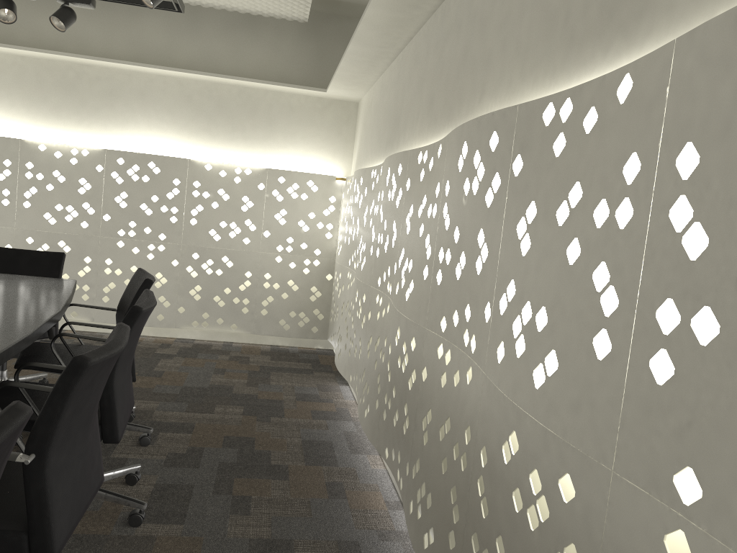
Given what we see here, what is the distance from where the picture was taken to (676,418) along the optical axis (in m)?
0.86

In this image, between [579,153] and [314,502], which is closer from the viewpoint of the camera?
[579,153]

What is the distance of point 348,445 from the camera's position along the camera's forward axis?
3.11 m

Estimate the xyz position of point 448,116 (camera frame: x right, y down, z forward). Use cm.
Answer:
(30, -60, 238)

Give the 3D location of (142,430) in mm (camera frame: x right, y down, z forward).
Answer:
(-1001, 682, 2832)

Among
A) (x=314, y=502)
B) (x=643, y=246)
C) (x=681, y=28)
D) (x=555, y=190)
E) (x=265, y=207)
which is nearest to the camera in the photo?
(x=643, y=246)

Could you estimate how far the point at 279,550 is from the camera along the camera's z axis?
81.9 inches

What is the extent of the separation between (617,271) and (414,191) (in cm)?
157

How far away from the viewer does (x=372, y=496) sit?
2.57 meters

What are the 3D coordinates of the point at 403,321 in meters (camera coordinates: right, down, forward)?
(0.13, 0.17, 2.41)

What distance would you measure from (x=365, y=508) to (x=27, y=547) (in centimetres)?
135

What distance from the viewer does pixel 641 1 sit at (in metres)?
1.15

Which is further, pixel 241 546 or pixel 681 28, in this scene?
pixel 241 546

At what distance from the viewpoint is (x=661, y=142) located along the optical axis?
0.94m

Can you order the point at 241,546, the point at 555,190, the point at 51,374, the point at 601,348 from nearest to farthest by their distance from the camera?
the point at 601,348
the point at 555,190
the point at 241,546
the point at 51,374

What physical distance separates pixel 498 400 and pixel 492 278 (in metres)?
0.31

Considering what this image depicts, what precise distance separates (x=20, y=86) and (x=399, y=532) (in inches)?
170

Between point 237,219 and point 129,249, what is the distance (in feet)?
2.74

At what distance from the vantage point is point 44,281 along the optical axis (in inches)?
116

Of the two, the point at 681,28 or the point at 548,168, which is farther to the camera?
the point at 548,168

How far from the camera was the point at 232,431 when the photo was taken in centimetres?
313

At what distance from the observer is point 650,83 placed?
0.99 meters

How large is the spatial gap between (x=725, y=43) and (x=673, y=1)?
309 mm
